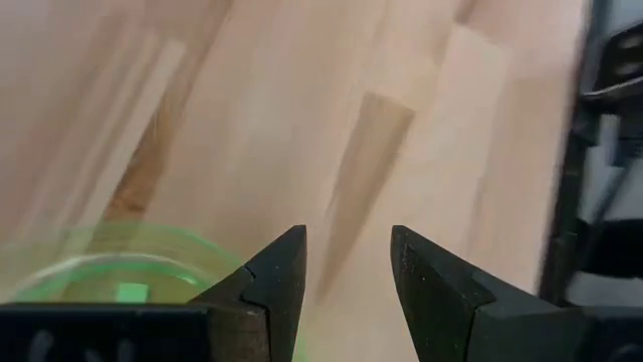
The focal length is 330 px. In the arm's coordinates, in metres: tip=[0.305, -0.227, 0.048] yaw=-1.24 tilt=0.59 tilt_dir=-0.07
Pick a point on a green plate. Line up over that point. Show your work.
Green plate: at (95, 263)
Going straight down, the gripper lands at: (312, 243)
Offset right in the image: about -0.100 m
Offset up in the image: about -0.010 m
Image right, in the arm's axes = (cos(yaw), sin(yaw)) = (cos(-1.24), sin(-1.24)) = (0.325, -0.946)
Image up, in the arm's axes = (-sin(yaw), cos(yaw)) = (0.946, 0.325)
Move = offset right * image right + offset up * image up = -0.100 * (0.325, -0.946) + (-0.010) * (0.946, 0.325) = (-0.042, 0.091) m
New position = tip + move = (0.305, -0.227) + (-0.042, 0.091) = (0.263, -0.136) m
Length of the move = sqrt((-0.042)^2 + 0.091^2) = 0.100 m
Lined up before the move (within 0.02 m)? 0.100 >= 0.02, so no
